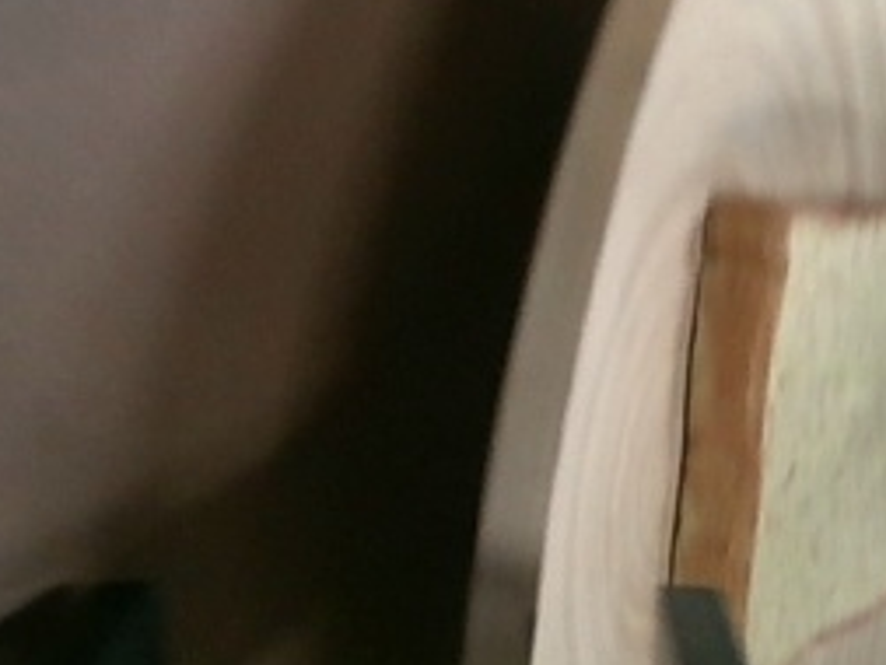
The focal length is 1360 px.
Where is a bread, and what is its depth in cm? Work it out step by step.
Location: (835, 341)
Edges: (808, 646), (846, 210)
Apparent size = √((846 - 808)² + (646 - 210)²) = 438 px
True size ≈ 10.6 cm
Depth = focal length · true size / apparent size = 1360 · 10.6 / 438 = 32.9 cm
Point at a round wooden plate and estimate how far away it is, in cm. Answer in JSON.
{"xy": [772, 50], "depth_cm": 30.1}
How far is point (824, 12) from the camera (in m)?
0.32
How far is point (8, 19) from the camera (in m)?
0.14
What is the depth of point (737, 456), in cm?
29.7
